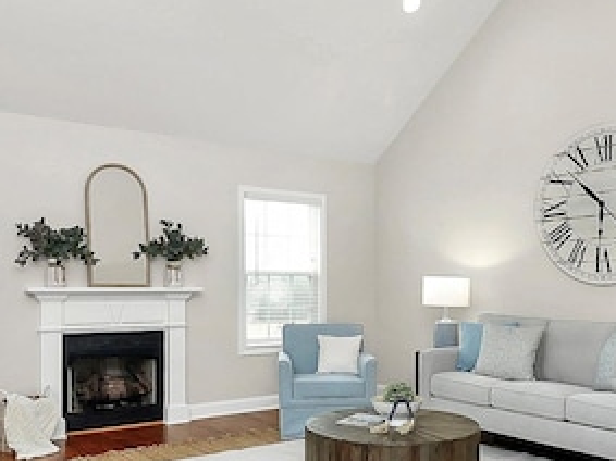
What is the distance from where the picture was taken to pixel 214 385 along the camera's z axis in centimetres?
648

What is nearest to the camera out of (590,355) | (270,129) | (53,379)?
(590,355)

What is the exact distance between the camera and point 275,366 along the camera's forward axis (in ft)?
22.6

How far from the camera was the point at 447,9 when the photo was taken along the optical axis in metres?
6.09

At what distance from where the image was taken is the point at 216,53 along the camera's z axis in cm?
581

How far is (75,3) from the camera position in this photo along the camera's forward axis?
16.6ft

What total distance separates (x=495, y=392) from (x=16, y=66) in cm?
438

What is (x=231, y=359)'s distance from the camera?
6.63 metres

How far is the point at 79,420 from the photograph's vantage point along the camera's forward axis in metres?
5.75

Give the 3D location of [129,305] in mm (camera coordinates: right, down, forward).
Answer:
(-1591, 696, 6055)

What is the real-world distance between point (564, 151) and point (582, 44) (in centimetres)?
86

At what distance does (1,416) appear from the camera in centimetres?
526

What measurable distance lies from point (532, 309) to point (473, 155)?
1.63 meters

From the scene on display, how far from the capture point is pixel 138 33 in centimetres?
546

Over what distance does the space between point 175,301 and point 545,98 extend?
3.78 meters

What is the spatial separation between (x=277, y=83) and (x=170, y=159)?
124cm

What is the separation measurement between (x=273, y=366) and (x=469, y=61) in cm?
361

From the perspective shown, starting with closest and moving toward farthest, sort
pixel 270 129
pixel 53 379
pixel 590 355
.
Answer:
1. pixel 590 355
2. pixel 53 379
3. pixel 270 129

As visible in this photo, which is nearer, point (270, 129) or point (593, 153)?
point (593, 153)

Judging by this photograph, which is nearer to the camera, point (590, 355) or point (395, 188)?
point (590, 355)

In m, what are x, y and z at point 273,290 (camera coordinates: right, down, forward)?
(-0.35, 0.65, 7.00)

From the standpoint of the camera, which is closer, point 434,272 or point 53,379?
point 53,379

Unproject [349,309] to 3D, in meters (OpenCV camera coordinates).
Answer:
(0.47, 0.90, 7.36)
